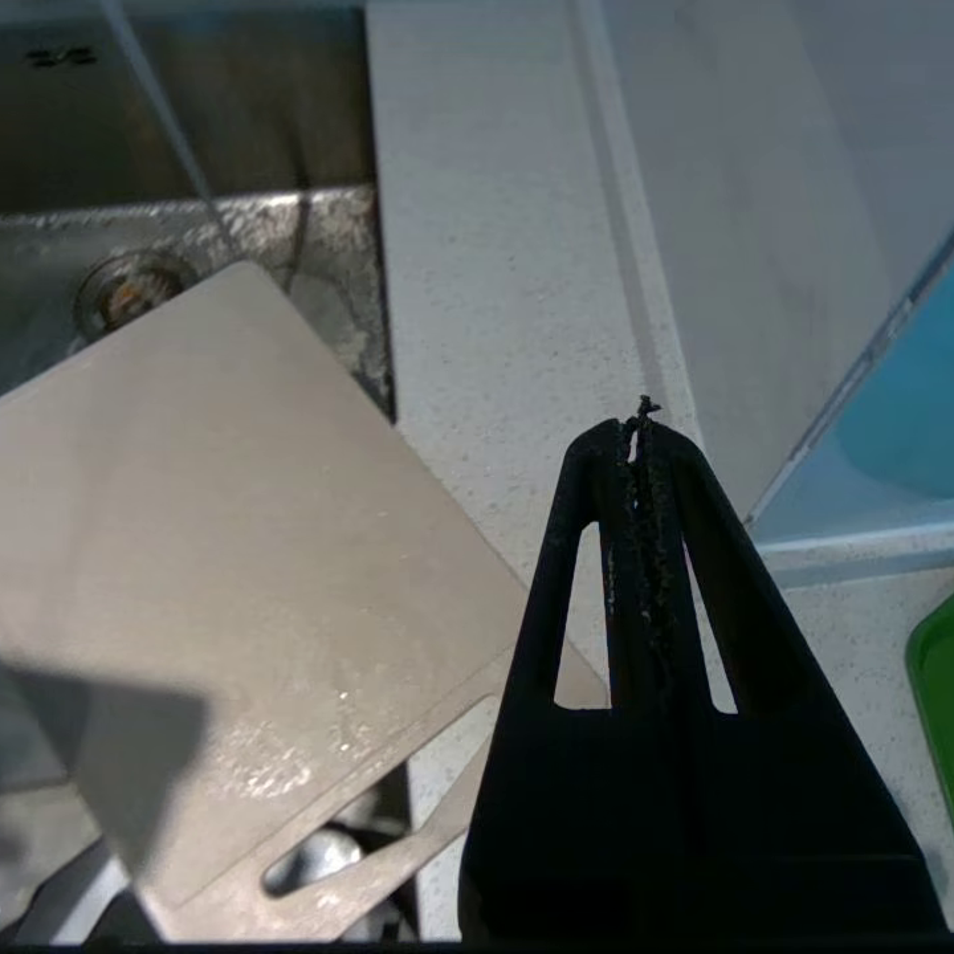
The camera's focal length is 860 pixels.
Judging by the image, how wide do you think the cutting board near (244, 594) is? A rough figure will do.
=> I'd estimate 25 centimetres.
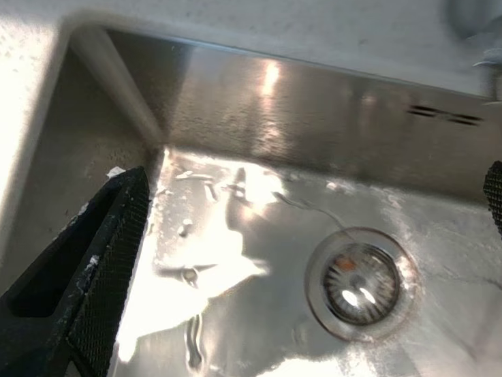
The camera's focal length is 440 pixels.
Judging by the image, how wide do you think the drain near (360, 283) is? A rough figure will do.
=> I'd estimate 12 centimetres.
